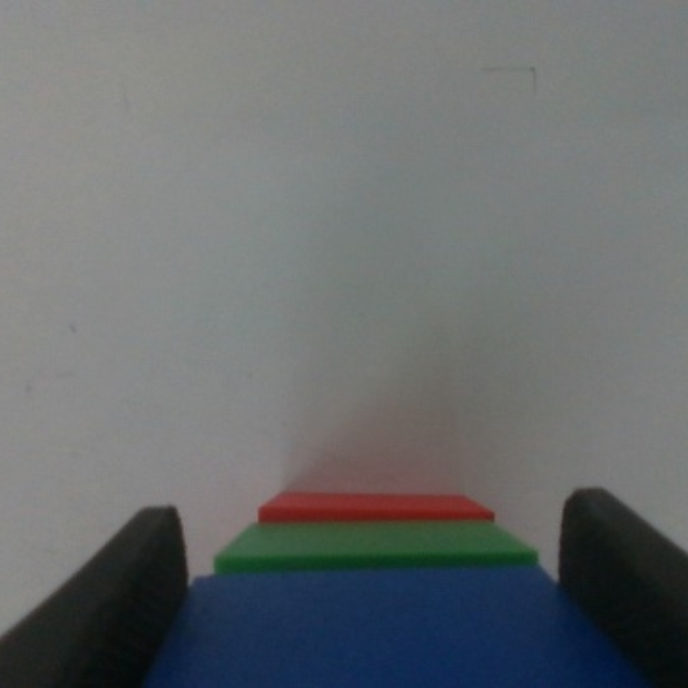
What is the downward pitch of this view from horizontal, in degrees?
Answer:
83°
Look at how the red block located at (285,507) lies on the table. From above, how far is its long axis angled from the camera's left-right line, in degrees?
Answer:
0°
